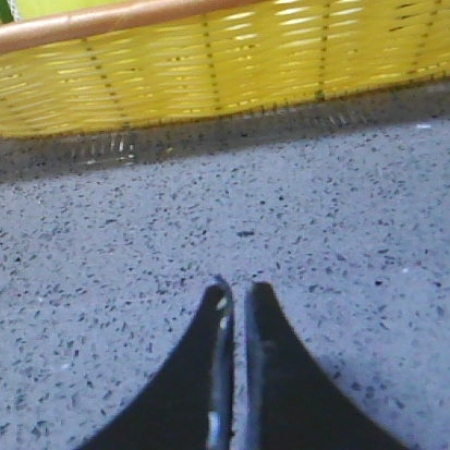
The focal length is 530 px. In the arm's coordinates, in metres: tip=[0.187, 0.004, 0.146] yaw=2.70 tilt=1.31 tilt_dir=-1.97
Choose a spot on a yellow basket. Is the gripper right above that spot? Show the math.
Yellow basket: pixel (238, 58)
Going straight down, the gripper lands at: (257, 418)
Gap right in the image ≈ 0.005 m, after correcting for the viewing angle (in raw pixels, the point is left of the landing spot)
Gap up in the image ≈ 0.126 m
Image right, in the arm's axes = (cos(yaw), sin(yaw)) = (cos(2.70), sin(2.70)) = (-0.904, 0.427)
Image up, in the arm's axes = (-sin(yaw), cos(yaw)) = (-0.427, -0.904)
Move = gap right * image right + gap up * image up = 0.005 * (-0.904, 0.427) + 0.126 * (-0.427, -0.904) = (-0.058, -0.112) m
Target = tip + move = (0.187, 0.004) + (-0.058, -0.112) = (0.129, -0.108) m
Distance to move = sqrt((-0.058)^2 + (-0.112)^2) = 0.126 m
Lined up (within 0.02 m)? 0.126 >= 0.02, so no
